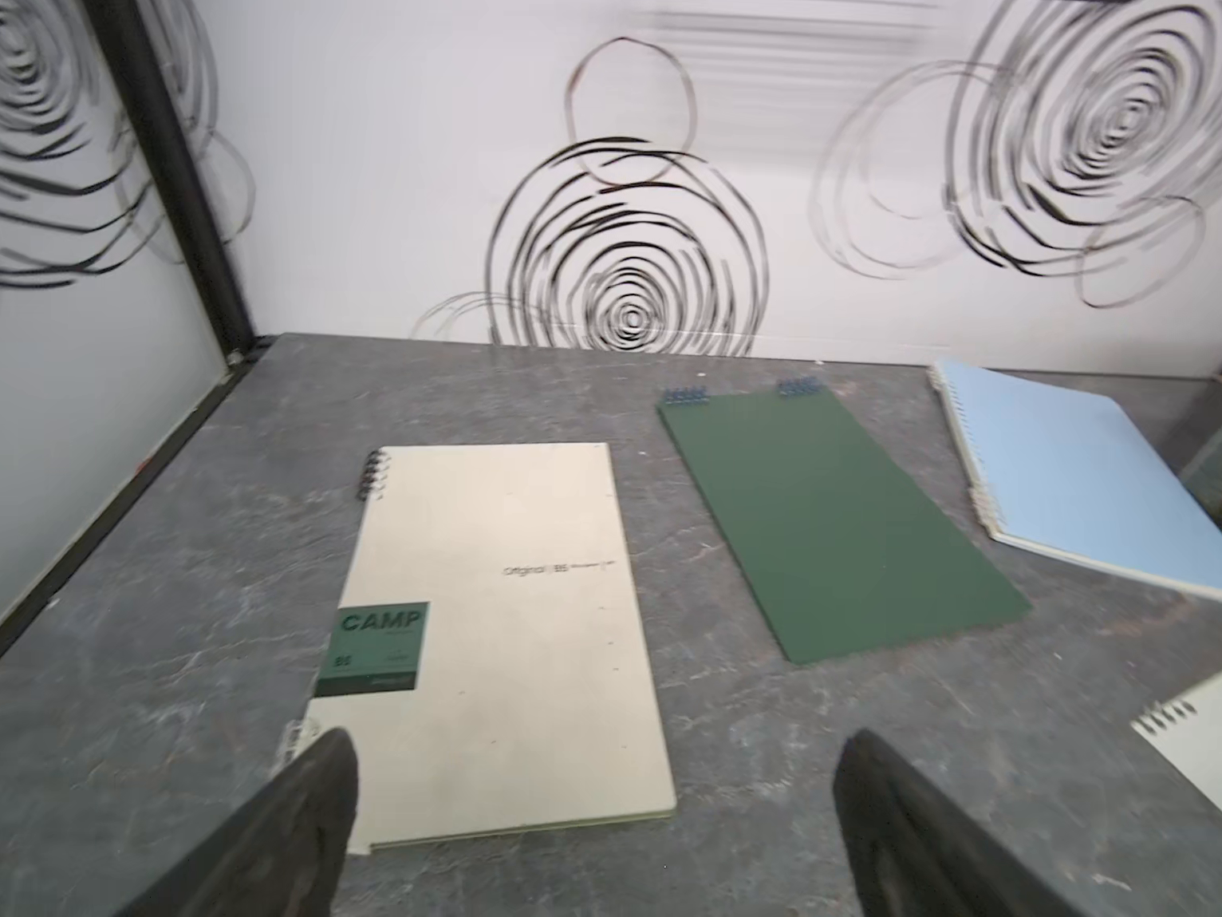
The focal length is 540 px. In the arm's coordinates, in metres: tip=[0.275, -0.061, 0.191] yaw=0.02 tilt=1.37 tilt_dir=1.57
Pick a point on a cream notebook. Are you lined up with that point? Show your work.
Cream notebook: at (502, 622)
Spot straight below the gripper: below the picture
Error right in the picture: about -0.042 m
Error up in the picture: about 0.149 m
Picture right, in the arm's axes = (cos(yaw), sin(yaw)) = (cos(0.02), sin(0.02)) = (1.000, 0.020)
Picture up, in the arm's axes = (-sin(yaw), cos(yaw)) = (-0.020, 1.000)
Move = error right * picture right + error up * picture up = -0.042 * (1.000, 0.020) + 0.149 * (-0.020, 1.000) = (-0.045, 0.148) m
Goal = tip + move = (0.275, -0.061) + (-0.045, 0.148) = (0.230, 0.087) m
Distance to move = sqrt((-0.045)^2 + 0.148^2) = 0.155 m
Lined up (within 0.02 m)? 0.155 >= 0.02, so no
